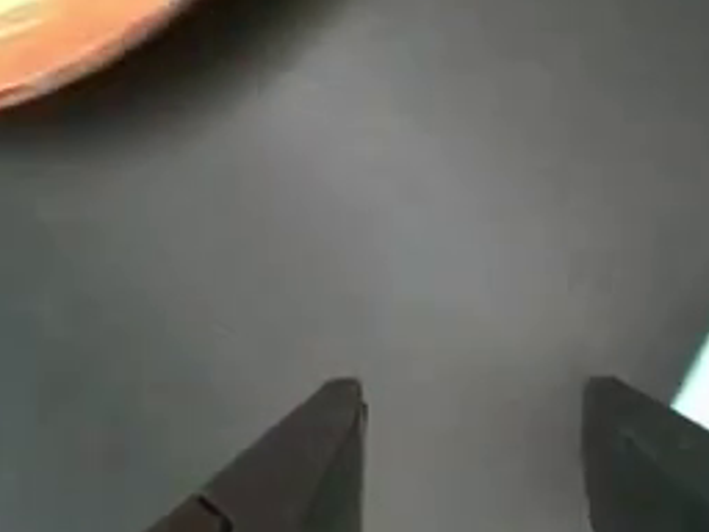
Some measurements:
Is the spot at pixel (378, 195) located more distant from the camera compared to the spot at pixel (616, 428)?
yep
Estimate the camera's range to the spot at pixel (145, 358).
roughly 24.8 cm
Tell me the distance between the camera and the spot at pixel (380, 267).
roughly 22.3 cm
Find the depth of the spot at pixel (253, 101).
roughly 24.4 cm
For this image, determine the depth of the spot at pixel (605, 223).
roughly 20.2 cm
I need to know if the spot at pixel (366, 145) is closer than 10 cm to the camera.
nope
